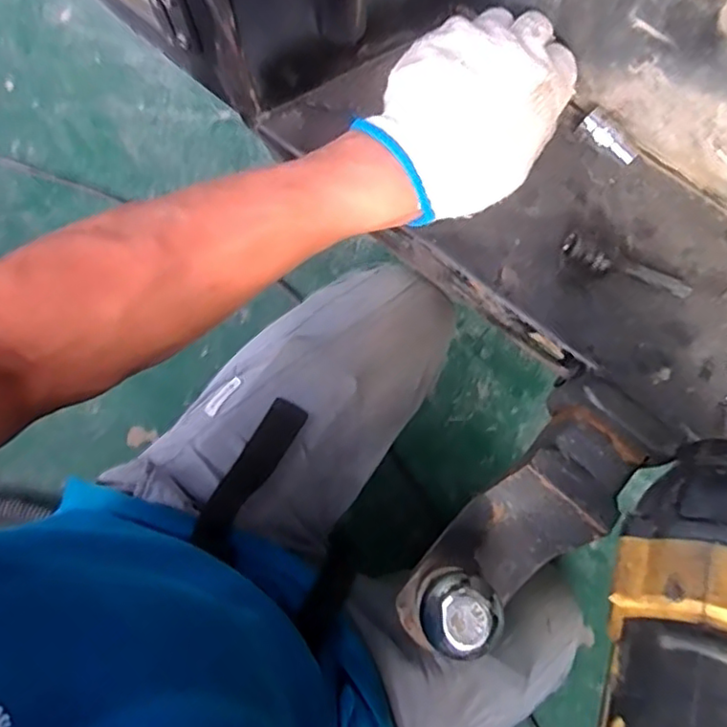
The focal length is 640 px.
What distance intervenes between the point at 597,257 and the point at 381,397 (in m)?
0.277

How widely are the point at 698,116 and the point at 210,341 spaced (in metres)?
0.694

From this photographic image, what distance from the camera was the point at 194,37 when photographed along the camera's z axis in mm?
358

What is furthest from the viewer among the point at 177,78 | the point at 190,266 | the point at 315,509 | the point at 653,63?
the point at 177,78

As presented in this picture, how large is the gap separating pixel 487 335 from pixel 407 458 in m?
0.213

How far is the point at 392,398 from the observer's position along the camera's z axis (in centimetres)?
61.1

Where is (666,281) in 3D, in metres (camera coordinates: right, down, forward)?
(0.179, -0.048, 0.376)

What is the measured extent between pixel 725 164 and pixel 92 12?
1009 millimetres

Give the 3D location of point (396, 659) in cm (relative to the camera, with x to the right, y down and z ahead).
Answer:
(2.9, 26.1, 56.0)

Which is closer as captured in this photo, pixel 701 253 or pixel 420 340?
pixel 701 253

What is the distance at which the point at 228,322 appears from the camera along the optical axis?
0.917m

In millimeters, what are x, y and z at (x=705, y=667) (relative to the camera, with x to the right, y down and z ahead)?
(95, 84, 176)

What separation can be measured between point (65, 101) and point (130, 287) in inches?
33.15

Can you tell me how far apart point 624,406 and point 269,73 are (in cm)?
28.3

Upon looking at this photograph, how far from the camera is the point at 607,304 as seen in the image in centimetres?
38.2

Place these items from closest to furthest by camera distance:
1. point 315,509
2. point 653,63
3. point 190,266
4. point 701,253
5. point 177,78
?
point 190,266 < point 653,63 < point 701,253 < point 315,509 < point 177,78

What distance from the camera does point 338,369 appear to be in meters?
0.569

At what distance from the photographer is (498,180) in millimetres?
349

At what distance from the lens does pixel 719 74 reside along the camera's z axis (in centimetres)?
32.6

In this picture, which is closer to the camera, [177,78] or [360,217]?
[360,217]

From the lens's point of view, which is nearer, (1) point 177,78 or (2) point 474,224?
(2) point 474,224

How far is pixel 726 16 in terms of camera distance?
299mm

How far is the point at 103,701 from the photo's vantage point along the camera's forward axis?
0.889 ft
